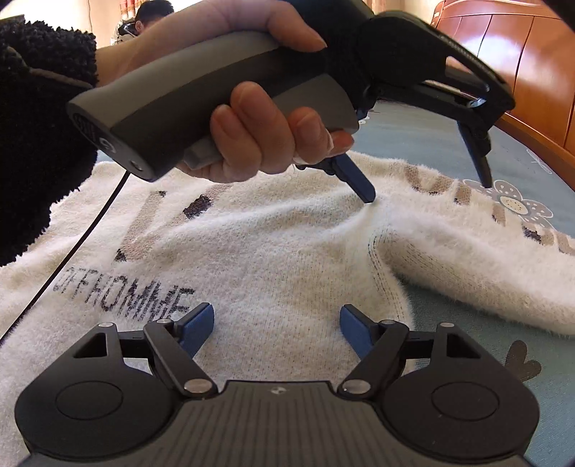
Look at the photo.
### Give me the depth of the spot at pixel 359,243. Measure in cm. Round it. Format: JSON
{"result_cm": 19}

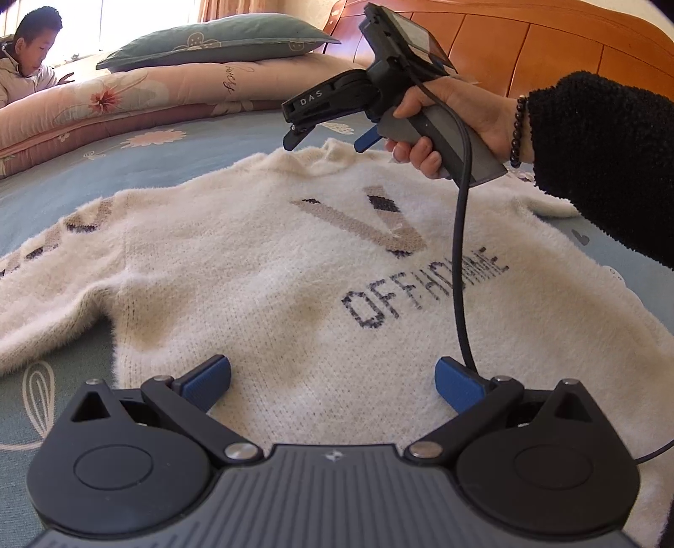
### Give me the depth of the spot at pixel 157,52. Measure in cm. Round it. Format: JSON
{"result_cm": 59}

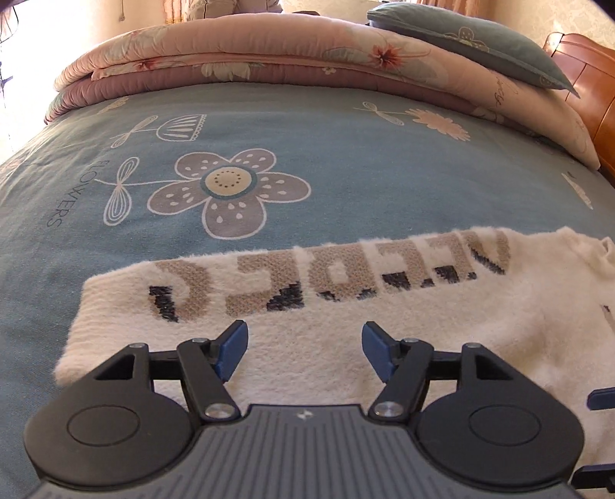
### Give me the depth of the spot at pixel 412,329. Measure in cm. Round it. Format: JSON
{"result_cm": 18}

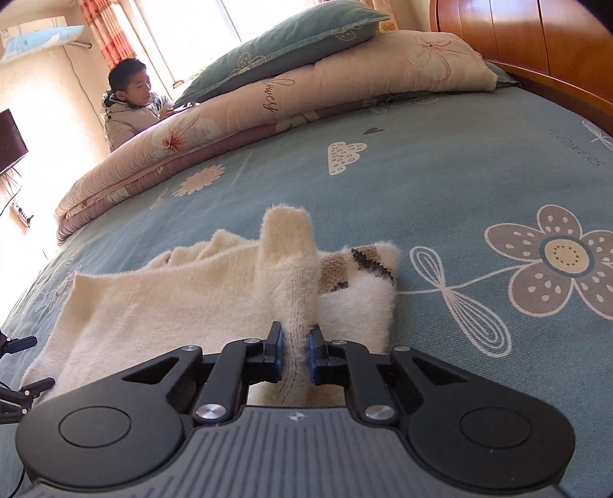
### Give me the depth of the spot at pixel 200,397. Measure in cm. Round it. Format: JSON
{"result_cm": 6}

